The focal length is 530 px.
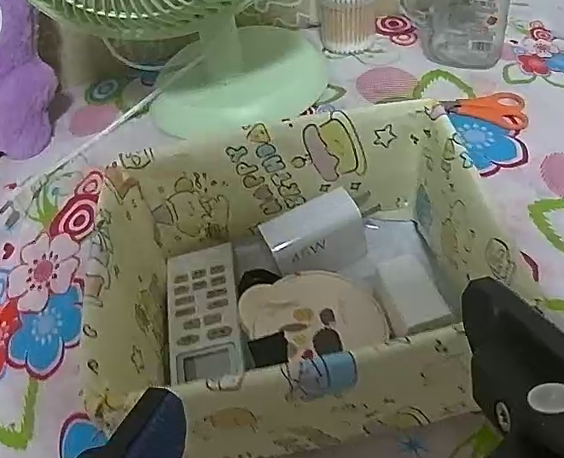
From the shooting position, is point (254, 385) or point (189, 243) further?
point (189, 243)

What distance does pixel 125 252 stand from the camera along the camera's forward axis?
27.4 cm

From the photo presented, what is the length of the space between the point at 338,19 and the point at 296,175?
0.248 m

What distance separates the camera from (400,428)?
0.823ft

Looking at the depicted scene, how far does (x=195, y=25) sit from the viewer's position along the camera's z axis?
1.173 feet

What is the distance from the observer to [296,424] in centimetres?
22.0

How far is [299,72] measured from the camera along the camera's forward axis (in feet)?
1.529

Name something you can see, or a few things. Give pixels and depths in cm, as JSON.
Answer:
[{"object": "round beige case", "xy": [315, 315], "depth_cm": 27.3}, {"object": "pale yellow fabric storage box", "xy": [285, 414], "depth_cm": 20.6}, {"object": "white remote", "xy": [200, 311], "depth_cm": 30.1}]

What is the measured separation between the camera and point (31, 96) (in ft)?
1.482

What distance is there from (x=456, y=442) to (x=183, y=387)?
15.3 cm

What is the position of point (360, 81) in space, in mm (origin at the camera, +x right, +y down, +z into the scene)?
(70, -138, 472)

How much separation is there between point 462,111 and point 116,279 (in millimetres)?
320

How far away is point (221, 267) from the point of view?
319 millimetres

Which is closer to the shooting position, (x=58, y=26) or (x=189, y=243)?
(x=189, y=243)

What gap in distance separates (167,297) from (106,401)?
123 millimetres

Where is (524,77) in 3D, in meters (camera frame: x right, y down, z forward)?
(0.229, -0.150, 0.452)

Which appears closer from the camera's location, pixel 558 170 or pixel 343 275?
pixel 343 275

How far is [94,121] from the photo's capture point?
1.636 feet
